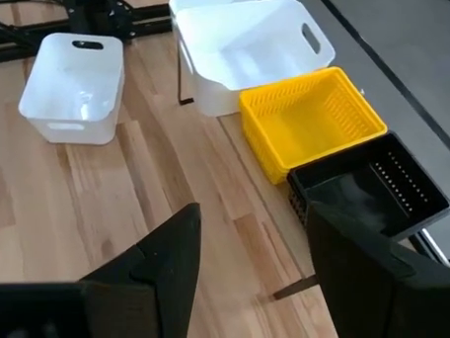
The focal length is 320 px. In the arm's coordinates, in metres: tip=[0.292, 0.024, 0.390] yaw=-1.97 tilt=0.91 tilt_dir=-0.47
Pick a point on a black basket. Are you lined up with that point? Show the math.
Black basket: at (371, 180)
Where the gripper would land if lowered straight down: (210, 323)
Error right in the image ≈ 0.195 m
Error up in the image ≈ 0.154 m
Image right, in the arm's axes = (cos(yaw), sin(yaw)) = (cos(-1.97), sin(-1.97)) = (-0.389, -0.921)
Image up, in the arm's axes = (-sin(yaw), cos(yaw)) = (0.921, -0.389)
Move = error right × image right + error up × image up = 0.195 × (-0.389, -0.921) + 0.154 × (0.921, -0.389) = (0.066, -0.240) m
New position = tip + move = (0.292, 0.024) + (0.066, -0.240) = (0.358, -0.216) m
Length of the move = √(0.066² + (-0.240)²) = 0.249 m
Lined up (within 0.02 m)? 0.249 ≥ 0.02, so no
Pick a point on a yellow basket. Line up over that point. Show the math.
Yellow basket: at (310, 116)
Where the gripper would land if lowered straight down: (210, 323)
Error right in the image ≈ 0.126 m
Error up in the image ≈ 0.252 m
Image right, in the arm's axes = (cos(yaw), sin(yaw)) = (cos(-1.97), sin(-1.97)) = (-0.389, -0.921)
Image up, in the arm's axes = (-sin(yaw), cos(yaw)) = (0.921, -0.389)
Move = error right × image right + error up × image up = 0.126 × (-0.389, -0.921) + 0.252 × (0.921, -0.389) = (0.183, -0.214) m
New position = tip + move = (0.292, 0.024) + (0.183, -0.214) = (0.475, -0.190) m
Length of the move = √(0.183² + (-0.214)²) = 0.282 m
Lined up already (within 0.02 m)? 0.282 ≥ 0.02, so no
